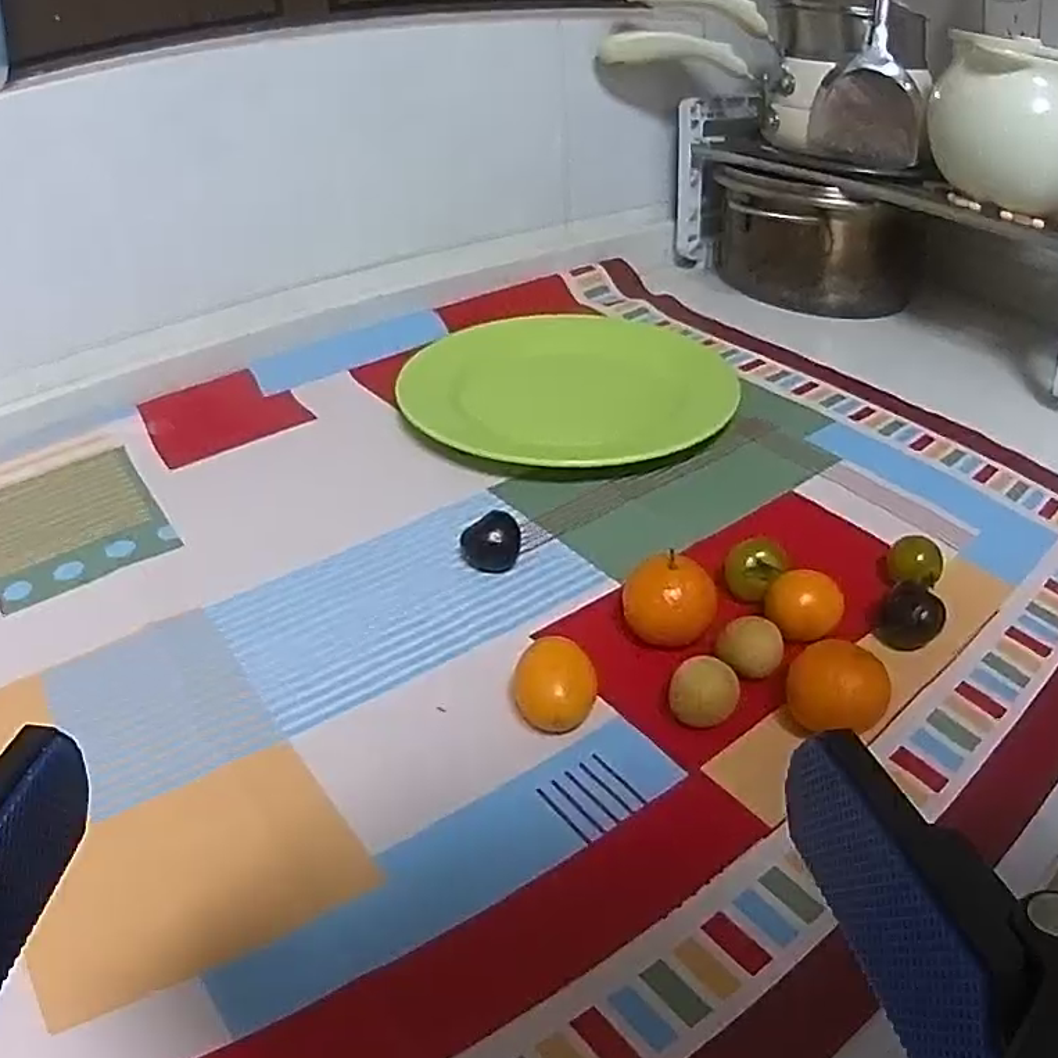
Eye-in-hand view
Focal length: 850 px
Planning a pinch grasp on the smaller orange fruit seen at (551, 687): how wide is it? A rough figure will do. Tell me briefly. Probably around 3 centimeters.
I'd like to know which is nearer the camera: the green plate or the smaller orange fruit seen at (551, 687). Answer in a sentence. The smaller orange fruit sits closer.
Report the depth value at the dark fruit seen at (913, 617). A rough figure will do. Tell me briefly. About 32 centimeters from the camera.
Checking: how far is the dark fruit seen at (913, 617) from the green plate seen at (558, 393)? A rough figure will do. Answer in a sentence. It comes to 29 centimeters.
